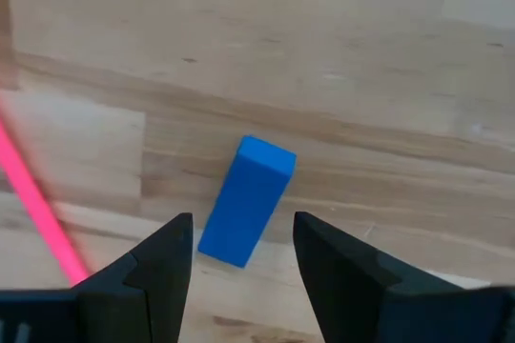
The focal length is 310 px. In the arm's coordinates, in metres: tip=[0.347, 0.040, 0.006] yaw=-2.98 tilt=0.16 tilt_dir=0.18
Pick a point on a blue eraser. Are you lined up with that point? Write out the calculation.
Blue eraser: pixel (261, 171)
Where the gripper would land: (249, 215)
Error right in the picture ≈ 0.003 m
Error up in the picture ≈ 0.018 m
Picture right, in the arm's axes = (cos(yaw), sin(yaw)) = (cos(-2.98), sin(-2.98)) = (-0.987, -0.161)
Picture up, in the arm's axes = (-sin(yaw), cos(yaw)) = (0.161, -0.987)
Move = error right · picture right + error up · picture up = 0.003 · (-0.987, -0.161) + 0.018 · (0.161, -0.987) = (0.000, -0.018) m
Target = tip + move = (0.347, 0.040) + (0.000, -0.018) = (0.347, 0.022) m
Length of the move = √(0.000² + (-0.018)²) = 0.018 m
Lined up (within 0.02 m)? 0.018 < 0.02, so yes
